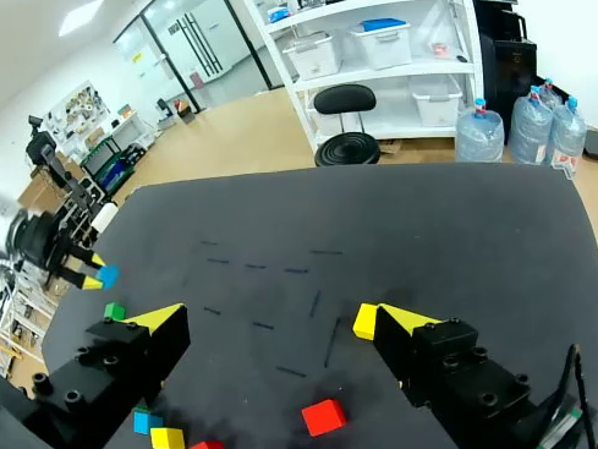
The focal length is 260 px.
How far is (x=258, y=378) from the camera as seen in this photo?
25.6 cm

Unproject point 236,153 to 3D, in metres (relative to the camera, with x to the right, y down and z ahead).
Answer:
(-0.618, -0.705, 2.452)

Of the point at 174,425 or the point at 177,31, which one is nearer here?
the point at 174,425

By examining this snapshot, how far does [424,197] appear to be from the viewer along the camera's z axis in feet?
1.111

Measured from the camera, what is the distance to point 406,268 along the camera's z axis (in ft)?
0.933

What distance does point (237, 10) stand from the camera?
2.574 m

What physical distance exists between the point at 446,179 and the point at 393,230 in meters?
0.127

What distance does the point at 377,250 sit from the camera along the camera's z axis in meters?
0.316

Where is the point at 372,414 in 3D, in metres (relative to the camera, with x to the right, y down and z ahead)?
(0.072, 0.183, 0.192)

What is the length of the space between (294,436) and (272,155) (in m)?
2.132

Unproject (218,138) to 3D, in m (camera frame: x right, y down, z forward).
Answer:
(-0.984, -1.048, 2.935)

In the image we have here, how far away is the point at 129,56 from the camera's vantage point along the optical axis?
3.287 metres

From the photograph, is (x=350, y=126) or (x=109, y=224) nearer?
(x=109, y=224)

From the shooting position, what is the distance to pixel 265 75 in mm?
3281

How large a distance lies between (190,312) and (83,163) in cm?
440.7

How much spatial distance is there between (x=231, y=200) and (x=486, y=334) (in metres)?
0.482

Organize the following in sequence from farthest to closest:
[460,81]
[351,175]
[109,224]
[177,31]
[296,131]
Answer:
[177,31] → [296,131] → [460,81] → [109,224] → [351,175]

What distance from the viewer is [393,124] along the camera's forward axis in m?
1.490

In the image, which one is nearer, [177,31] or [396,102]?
[396,102]

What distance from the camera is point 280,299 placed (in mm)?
321

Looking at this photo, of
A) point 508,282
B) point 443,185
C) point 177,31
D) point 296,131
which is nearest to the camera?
point 508,282

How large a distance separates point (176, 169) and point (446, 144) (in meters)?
2.840

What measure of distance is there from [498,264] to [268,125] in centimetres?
270.8
